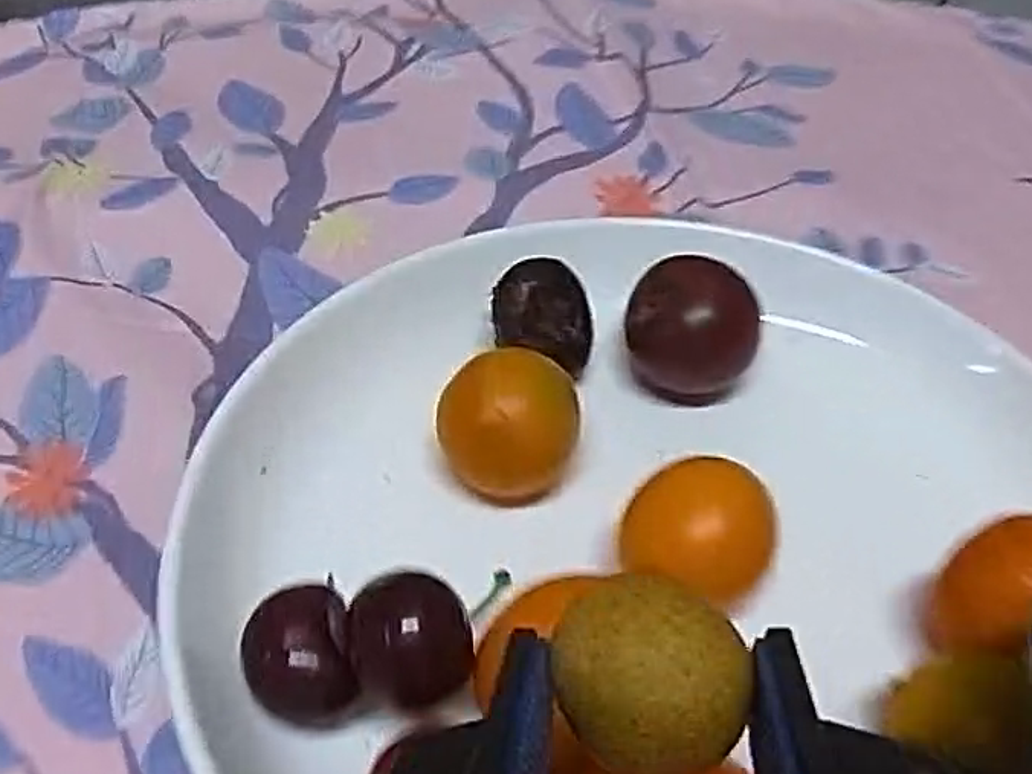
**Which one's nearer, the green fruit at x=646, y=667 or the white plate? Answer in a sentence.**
The green fruit is closer.

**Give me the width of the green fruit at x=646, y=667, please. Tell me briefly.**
About 2.3 cm across.

